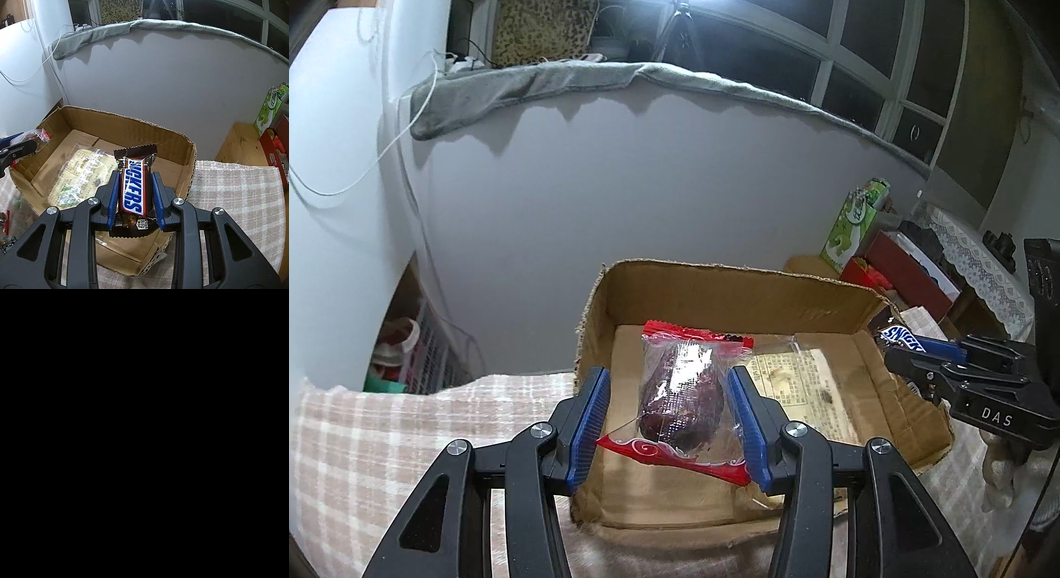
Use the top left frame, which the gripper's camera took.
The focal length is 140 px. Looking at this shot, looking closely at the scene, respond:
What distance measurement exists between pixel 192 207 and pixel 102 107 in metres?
0.694

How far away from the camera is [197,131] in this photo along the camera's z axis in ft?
2.316

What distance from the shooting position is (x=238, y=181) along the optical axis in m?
0.182

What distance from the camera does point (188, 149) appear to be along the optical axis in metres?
0.173

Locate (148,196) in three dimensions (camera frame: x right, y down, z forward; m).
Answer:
(0.003, 0.040, 0.101)

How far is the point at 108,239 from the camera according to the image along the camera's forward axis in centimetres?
13.8

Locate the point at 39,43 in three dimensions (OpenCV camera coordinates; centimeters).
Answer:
(-49.0, -48.7, 36.7)

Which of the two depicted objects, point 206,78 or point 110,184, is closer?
point 110,184

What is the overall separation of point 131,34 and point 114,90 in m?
0.274

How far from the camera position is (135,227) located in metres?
0.088

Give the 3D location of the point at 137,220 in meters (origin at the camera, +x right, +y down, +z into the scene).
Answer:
(-0.004, 0.057, 0.090)

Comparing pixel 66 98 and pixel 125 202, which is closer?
pixel 125 202

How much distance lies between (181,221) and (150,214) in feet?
0.119

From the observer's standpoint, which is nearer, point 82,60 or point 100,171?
point 100,171

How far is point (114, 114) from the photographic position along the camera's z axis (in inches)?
7.82

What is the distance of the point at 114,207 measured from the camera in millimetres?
80

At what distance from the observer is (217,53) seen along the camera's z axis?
1.262ft

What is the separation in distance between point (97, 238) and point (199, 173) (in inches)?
6.85

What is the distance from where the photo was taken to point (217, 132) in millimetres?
691

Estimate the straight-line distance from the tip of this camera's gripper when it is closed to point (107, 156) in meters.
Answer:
0.064

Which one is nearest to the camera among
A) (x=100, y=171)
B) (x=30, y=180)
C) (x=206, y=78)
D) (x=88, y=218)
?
(x=88, y=218)

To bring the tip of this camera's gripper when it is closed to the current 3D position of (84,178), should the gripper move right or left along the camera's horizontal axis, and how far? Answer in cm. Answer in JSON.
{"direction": "left", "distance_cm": 6.7}

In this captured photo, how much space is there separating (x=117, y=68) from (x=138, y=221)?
57.0 centimetres

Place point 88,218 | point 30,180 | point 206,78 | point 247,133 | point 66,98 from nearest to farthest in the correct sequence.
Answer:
1. point 88,218
2. point 30,180
3. point 206,78
4. point 247,133
5. point 66,98

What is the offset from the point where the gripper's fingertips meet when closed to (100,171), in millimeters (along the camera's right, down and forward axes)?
(-47, 2, 38)

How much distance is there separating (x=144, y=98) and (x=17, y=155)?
22.21 inches

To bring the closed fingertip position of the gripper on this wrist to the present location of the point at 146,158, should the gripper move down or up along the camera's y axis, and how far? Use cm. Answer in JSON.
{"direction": "up", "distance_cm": 2.0}
